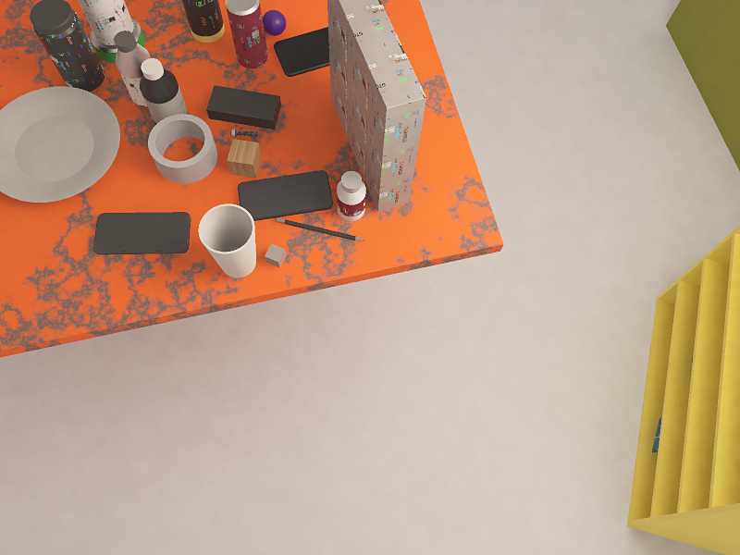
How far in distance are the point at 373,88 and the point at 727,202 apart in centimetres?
152.1

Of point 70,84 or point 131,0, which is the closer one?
point 70,84

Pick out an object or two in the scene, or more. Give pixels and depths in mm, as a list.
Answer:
- cup (229, 236): 1036 mm
- box (376, 97): 881 mm

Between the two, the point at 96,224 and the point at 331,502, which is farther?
the point at 331,502

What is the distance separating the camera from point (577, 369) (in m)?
1.801

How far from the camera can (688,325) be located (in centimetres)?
170.0

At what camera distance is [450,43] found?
219.5 cm

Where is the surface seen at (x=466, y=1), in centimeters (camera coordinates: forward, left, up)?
(226.3, -31.4, 89.7)

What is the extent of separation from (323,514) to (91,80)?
107.6cm

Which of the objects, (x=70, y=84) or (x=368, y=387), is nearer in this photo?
(x=70, y=84)

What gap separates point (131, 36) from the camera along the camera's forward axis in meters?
1.036

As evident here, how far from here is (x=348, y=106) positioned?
106.3 cm

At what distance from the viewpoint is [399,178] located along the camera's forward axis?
1019 millimetres

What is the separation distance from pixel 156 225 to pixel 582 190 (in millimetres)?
1337

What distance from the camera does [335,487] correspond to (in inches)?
65.81

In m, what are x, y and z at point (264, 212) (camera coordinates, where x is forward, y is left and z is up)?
(1.083, 0.165, 0.101)

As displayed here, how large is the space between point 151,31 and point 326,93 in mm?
335

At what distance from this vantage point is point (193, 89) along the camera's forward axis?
3.865ft
